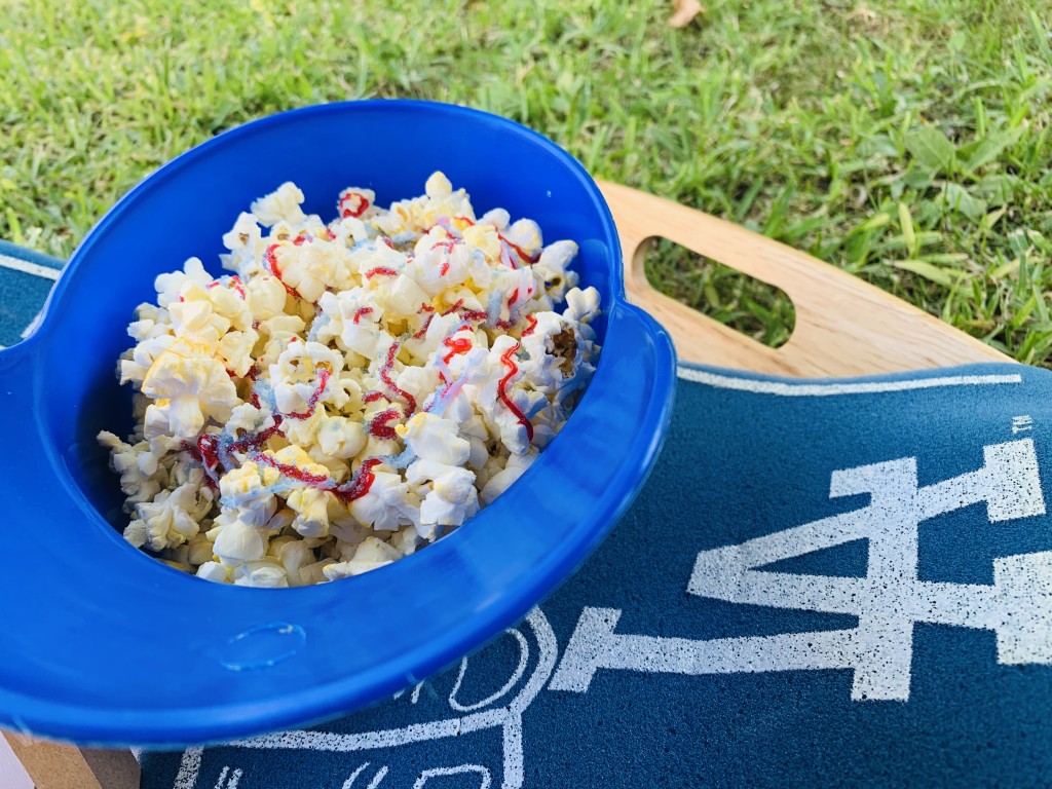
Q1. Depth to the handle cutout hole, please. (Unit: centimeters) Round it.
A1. 70 cm

